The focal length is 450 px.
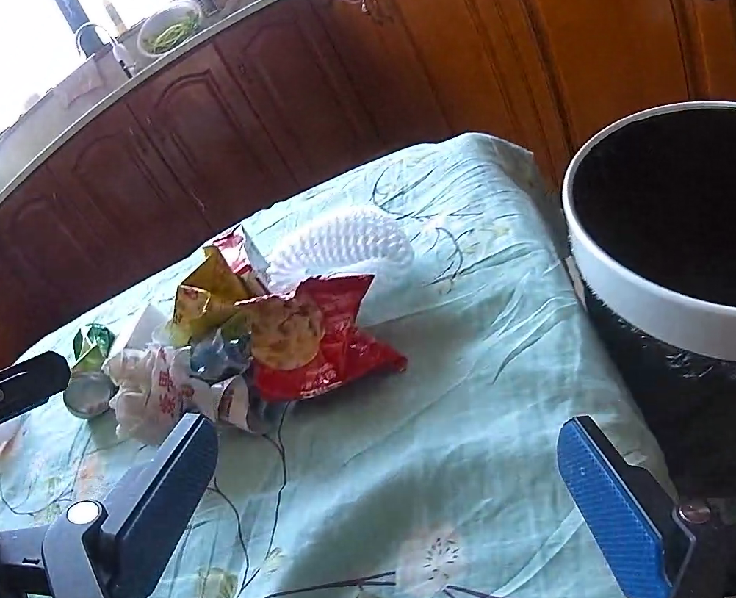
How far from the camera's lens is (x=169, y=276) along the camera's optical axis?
19.54 inches

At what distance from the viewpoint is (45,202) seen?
124.0cm

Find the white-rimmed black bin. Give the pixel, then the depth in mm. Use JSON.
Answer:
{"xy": [728, 317], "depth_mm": 129}

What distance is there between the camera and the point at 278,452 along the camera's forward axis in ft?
0.749

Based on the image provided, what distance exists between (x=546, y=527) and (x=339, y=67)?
63.17 inches

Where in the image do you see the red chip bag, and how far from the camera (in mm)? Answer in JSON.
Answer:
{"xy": [324, 339], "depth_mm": 233}

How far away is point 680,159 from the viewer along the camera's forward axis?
0.823 ft

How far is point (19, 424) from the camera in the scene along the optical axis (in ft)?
1.383

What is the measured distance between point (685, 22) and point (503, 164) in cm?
35.8

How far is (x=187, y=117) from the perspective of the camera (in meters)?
1.339

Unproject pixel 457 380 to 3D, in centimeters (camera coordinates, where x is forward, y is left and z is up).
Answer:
(21.0, -4.2, -3.9)

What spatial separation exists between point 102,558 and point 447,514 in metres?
0.132

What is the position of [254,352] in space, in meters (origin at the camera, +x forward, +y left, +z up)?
(0.244, 0.063, -0.030)

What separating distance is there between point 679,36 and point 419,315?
531 mm

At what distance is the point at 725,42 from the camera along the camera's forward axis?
346 mm

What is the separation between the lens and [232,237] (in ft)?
1.188

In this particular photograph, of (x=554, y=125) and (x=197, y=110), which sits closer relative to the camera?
(x=554, y=125)

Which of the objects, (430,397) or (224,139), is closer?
(430,397)

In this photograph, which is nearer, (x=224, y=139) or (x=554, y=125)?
(x=554, y=125)
